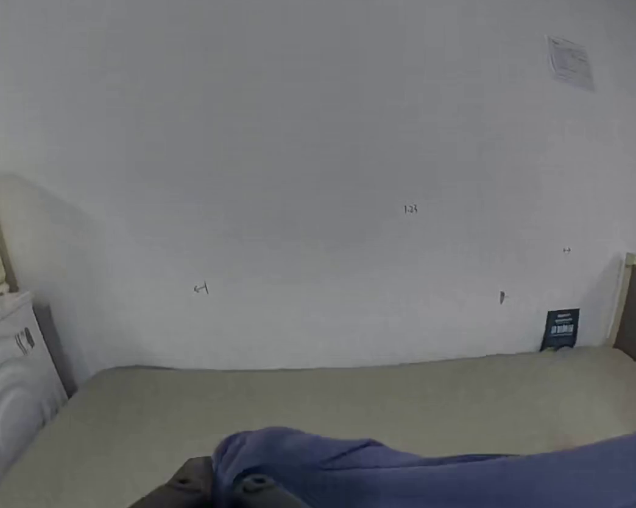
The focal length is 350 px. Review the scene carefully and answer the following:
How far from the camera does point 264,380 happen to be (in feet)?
3.205

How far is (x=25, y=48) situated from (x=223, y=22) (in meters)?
0.707

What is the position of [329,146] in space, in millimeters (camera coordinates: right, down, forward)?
(40, -296, 941)

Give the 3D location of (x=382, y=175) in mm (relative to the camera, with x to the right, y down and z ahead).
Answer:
(185, -220, 966)

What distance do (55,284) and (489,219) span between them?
1.469m

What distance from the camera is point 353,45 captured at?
876 mm

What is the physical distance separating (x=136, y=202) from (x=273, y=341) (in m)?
0.614

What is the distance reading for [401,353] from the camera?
109.4 centimetres

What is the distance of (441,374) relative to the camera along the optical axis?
3.197 ft

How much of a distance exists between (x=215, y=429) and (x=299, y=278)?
49.3cm

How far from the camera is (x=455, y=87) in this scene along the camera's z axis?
0.911 meters

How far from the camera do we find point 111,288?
3.293ft

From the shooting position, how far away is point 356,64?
88.9cm

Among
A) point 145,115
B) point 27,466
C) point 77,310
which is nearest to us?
point 27,466

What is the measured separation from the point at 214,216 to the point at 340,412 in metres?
0.645

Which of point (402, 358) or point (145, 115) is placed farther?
point (402, 358)

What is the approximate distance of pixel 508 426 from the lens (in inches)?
28.85

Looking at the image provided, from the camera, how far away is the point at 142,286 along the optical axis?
1.009 meters

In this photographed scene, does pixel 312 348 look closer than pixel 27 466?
No

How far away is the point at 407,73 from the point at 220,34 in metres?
0.520

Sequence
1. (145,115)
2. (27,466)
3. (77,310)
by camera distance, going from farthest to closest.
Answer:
(77,310) → (145,115) → (27,466)

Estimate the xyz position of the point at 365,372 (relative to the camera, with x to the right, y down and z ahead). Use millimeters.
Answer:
(154, 348, 1003)
